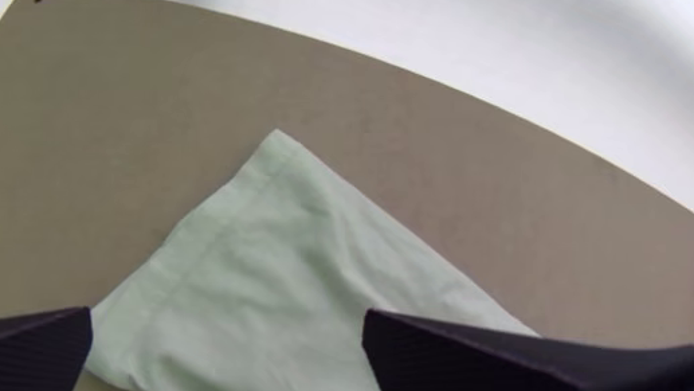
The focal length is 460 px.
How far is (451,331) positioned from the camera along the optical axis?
0.084m

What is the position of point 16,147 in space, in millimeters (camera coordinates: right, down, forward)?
(-217, -34, 250)

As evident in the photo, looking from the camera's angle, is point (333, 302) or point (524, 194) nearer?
point (333, 302)

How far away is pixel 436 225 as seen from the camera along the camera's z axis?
0.341 m

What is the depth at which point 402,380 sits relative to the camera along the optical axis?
9.4cm

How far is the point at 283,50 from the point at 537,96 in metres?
0.295

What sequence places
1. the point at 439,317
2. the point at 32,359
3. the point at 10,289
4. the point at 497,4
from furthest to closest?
1. the point at 497,4
2. the point at 439,317
3. the point at 10,289
4. the point at 32,359

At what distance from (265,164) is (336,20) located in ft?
0.650

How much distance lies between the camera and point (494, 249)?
0.353m

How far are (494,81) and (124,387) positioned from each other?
442 millimetres

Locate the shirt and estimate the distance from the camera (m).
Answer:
[286,301], 0.260 m

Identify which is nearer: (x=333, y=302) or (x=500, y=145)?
(x=333, y=302)

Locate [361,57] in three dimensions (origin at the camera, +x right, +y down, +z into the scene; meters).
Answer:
(0.016, -0.116, 0.380)

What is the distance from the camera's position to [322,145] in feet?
1.088

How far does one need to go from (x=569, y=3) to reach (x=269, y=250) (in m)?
0.346

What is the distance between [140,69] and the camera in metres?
0.305

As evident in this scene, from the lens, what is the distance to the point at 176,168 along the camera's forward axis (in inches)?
11.26

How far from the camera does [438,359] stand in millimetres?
83
